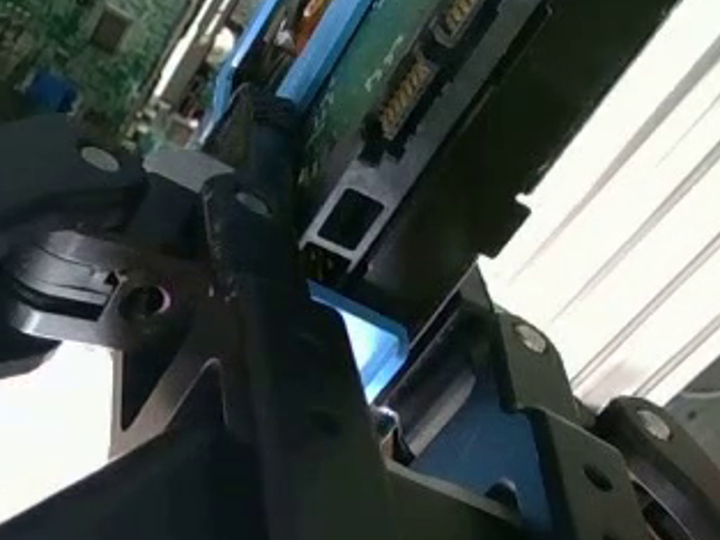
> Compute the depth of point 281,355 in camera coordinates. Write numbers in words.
Nine centimetres.
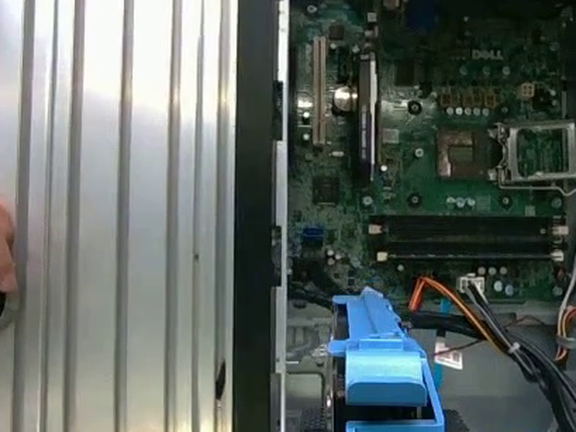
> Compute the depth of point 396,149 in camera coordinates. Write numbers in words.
Forty-four centimetres.
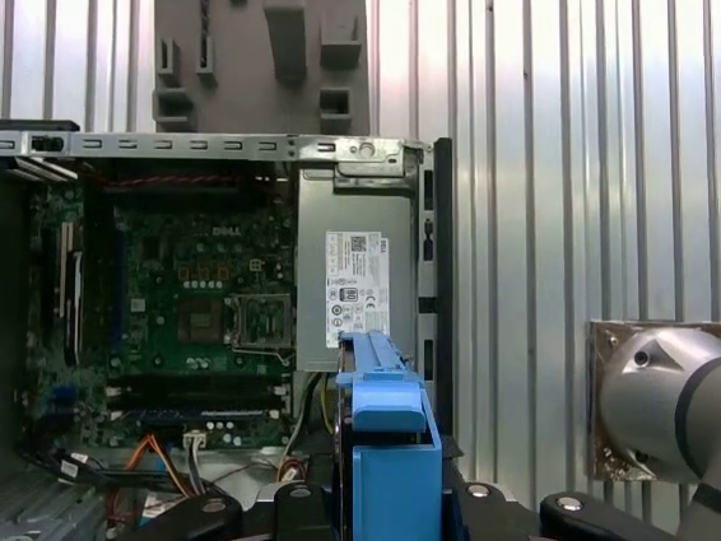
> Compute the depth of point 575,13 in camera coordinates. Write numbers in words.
Fifty-three centimetres.
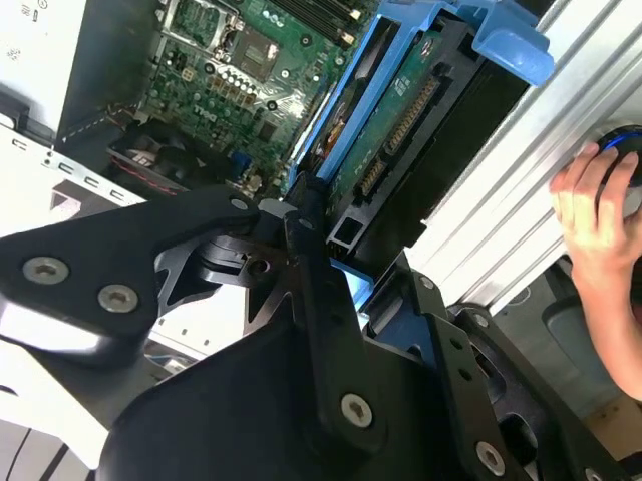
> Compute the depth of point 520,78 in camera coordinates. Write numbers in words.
Ten centimetres.
